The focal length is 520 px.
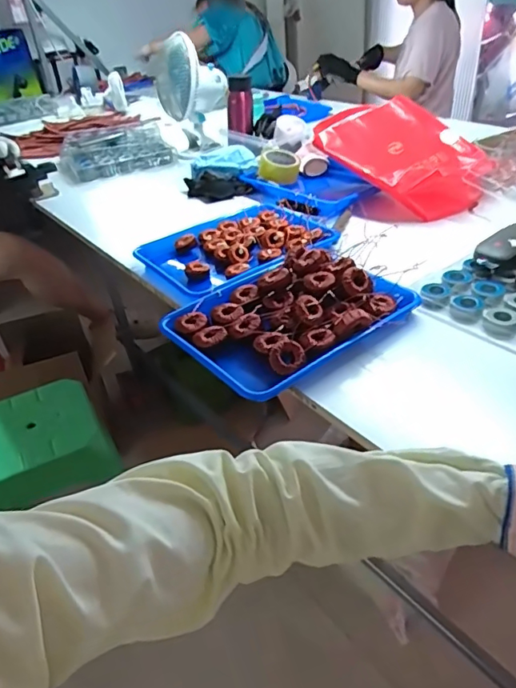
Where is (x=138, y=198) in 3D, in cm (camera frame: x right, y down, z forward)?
(-33.2, -40.5, 144.8)

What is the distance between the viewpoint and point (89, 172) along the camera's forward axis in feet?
4.818

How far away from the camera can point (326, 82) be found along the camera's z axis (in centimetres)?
192.1

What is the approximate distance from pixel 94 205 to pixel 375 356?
1004 mm

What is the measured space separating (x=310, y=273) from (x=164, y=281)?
0.295 meters

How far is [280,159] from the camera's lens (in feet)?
4.112

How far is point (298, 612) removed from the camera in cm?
116.1

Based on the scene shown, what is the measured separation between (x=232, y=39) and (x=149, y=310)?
1581 mm

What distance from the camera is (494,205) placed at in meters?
1.042

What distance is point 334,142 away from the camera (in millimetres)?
1118

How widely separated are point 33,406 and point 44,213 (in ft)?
1.724

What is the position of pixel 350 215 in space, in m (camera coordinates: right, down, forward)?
(0.188, -0.263, 1.064)

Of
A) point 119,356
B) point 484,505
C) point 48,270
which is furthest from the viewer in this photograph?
point 119,356

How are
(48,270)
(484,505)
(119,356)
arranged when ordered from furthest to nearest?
(119,356) > (48,270) > (484,505)

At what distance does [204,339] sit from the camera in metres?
0.736

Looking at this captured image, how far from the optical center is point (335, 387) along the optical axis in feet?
2.273

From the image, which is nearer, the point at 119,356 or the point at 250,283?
the point at 250,283

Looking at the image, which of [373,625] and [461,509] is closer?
[461,509]

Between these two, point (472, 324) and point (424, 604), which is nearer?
point (472, 324)

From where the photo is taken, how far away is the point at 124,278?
161.0 centimetres

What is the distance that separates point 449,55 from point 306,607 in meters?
1.775

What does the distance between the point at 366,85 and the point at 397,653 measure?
177.5 centimetres

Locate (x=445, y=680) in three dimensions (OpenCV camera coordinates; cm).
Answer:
(36.8, 66.1, 102.3)
